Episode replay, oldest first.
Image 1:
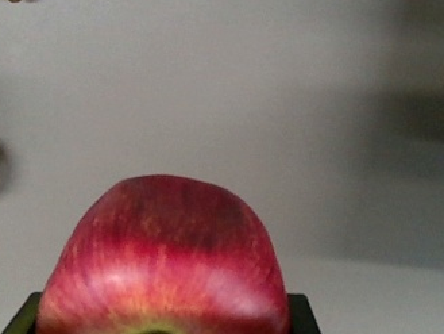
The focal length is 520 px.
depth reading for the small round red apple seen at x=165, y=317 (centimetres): 12
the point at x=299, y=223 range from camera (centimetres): 45
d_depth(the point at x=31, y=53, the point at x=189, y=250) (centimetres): 27
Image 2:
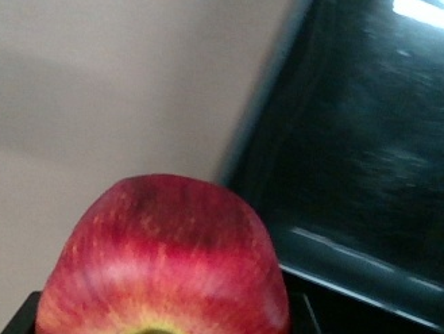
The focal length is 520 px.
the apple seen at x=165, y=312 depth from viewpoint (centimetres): 12
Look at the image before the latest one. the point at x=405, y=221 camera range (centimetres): 45
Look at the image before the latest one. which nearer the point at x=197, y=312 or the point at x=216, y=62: point at x=197, y=312
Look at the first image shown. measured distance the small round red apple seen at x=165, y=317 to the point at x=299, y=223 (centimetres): 34
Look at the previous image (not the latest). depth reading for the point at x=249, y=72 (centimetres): 40
